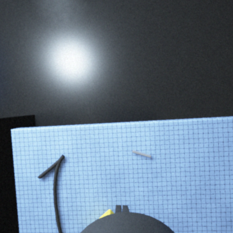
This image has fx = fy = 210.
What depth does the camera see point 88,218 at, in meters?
Around 0.37 m.
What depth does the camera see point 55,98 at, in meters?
Around 1.23 m.
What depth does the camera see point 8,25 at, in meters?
Around 1.21 m.
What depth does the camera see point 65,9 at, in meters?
Around 1.20 m.
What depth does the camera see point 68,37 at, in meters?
Around 1.21 m.
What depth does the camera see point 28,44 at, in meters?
Around 1.22 m.
